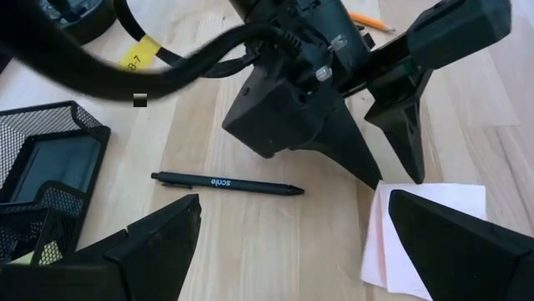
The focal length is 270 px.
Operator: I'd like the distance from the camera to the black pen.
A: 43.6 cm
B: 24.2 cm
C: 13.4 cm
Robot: B
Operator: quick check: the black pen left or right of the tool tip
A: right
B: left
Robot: B
